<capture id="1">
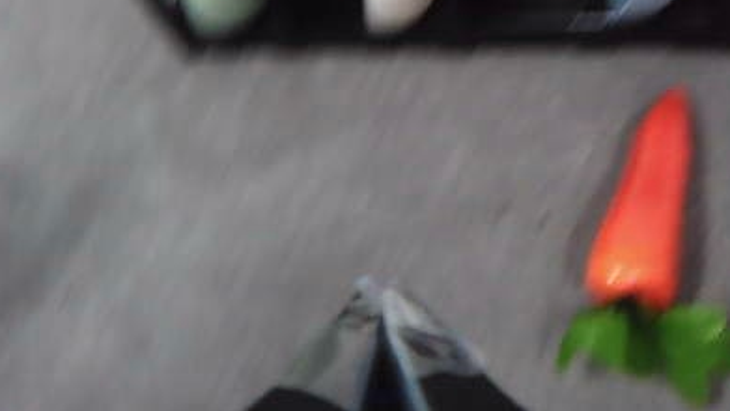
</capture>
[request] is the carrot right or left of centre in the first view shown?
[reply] Right.
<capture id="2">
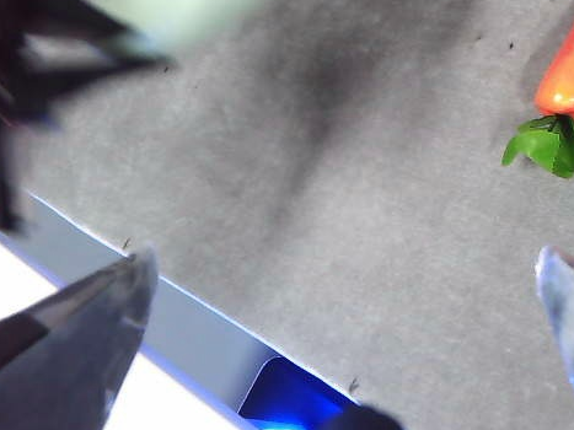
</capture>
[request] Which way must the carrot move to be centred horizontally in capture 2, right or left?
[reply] Left.
